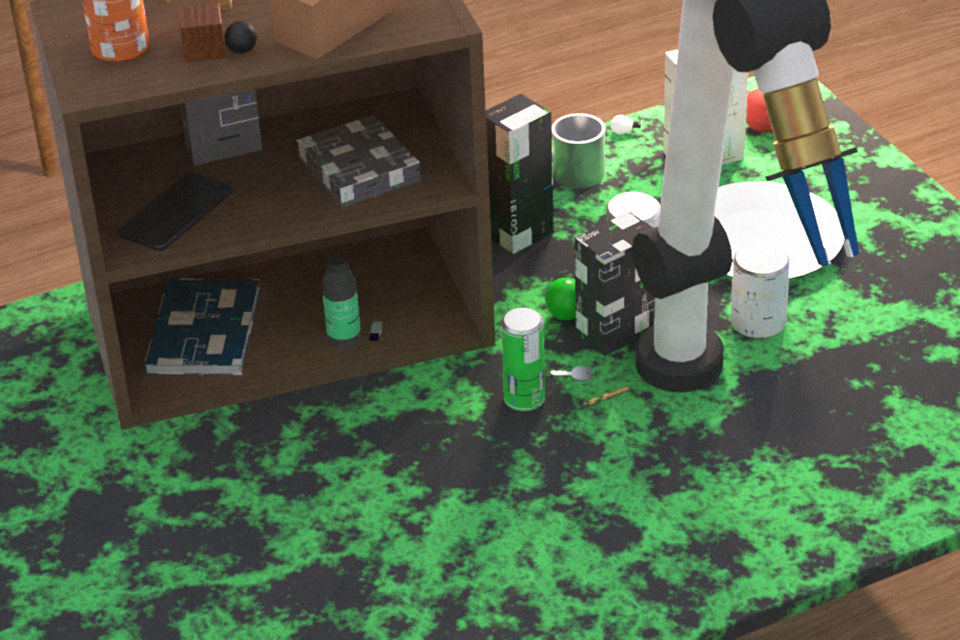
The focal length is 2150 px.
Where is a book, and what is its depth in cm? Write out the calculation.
Location: (203, 327)
Edge pixels: (155, 327), (251, 327)
Apparent span = 251 − 155 = 96 px
Actual span ≈ 12.9 cm
Distance = focal length × actual span / apparent span = 2150 × 12.9 / 96 = 288.9 cm
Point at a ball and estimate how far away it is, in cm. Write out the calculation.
Location: (561, 299)
Edge pixels: (559, 279), (560, 318)
Apparent span = √((560 − 559)² + (318 − 279)²) = 39 px
Actual span ≈ 5.2 cm
Distance = focal length × actual span / apparent span = 2150 × 5.2 / 39 = 286.7 cm
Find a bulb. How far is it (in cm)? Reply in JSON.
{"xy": [624, 124], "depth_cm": 323.8}
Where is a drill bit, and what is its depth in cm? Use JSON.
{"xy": [607, 395], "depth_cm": 277.6}
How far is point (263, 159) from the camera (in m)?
2.795
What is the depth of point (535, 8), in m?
4.803
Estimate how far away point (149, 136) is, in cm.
283.6
